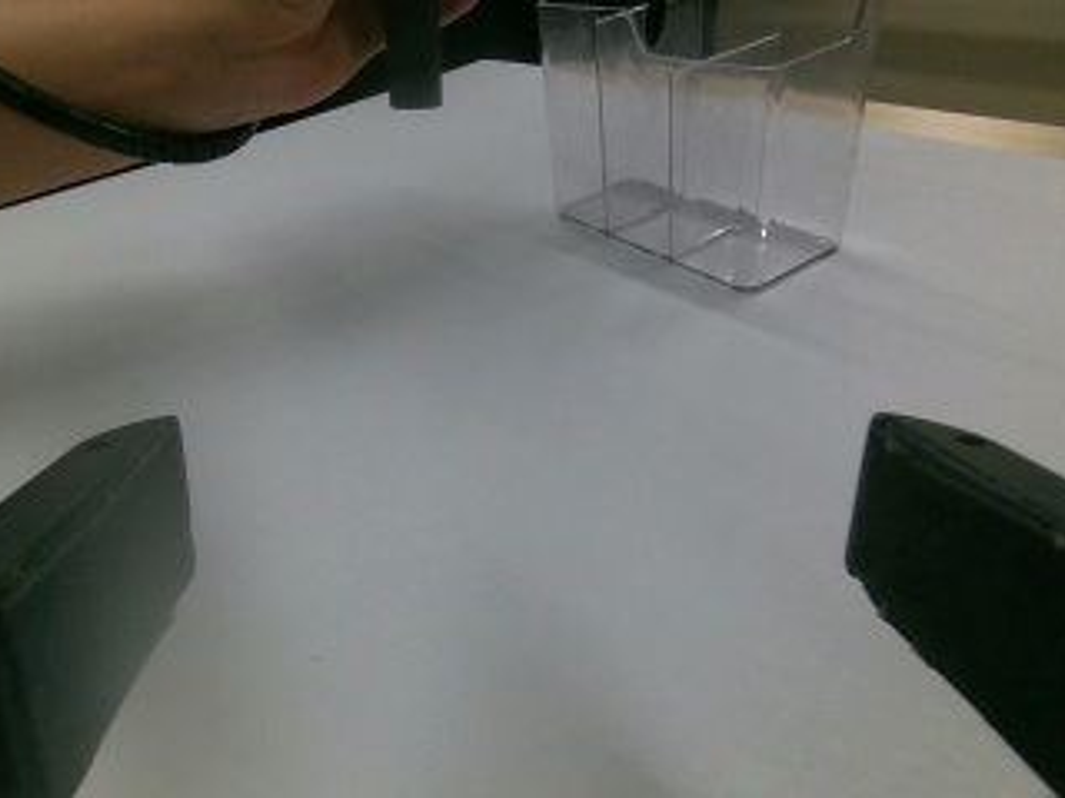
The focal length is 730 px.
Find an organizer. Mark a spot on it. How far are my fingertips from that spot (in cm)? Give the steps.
Where the fingertips would meet: at (512, 440), depth ≈ 11.2 cm
Organizer: at (703, 91), depth ≈ 25.6 cm
Forward = object depth − fingertip depth = 25.6 − 11.2 = 14.4 cm
Right of the fingertips ≈ 8.0 cm
Down from the fingertips ≈ -11.6 cm
Straight-line distance = √(forward² + right² + down²) = √(14.4² + 8.0² + (-11.6)²) = 20.1 cm
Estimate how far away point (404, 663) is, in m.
0.177
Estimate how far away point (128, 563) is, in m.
0.075
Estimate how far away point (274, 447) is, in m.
0.255
